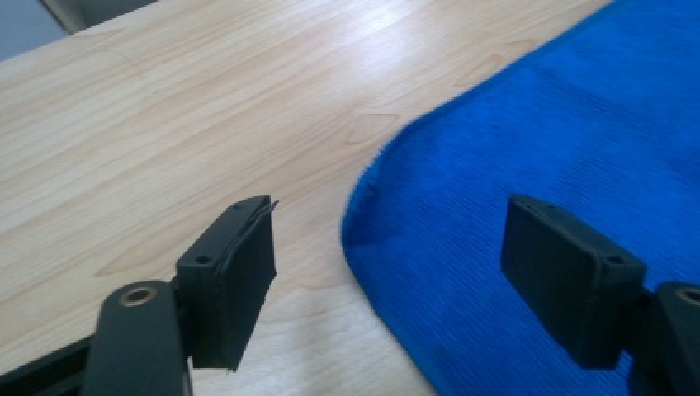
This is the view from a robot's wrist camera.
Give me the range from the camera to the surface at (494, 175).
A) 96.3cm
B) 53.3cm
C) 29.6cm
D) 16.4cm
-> D
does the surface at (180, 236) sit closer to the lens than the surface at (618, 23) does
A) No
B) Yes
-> B
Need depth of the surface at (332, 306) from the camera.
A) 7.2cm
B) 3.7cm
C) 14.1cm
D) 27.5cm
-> C
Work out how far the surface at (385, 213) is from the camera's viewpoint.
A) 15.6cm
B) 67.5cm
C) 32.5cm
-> A
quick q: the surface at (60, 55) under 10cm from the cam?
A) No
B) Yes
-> A
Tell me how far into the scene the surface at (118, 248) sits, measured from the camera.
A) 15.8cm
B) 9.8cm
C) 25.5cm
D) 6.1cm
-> A
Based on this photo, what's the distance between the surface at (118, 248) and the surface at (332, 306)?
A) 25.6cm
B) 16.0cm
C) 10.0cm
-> C
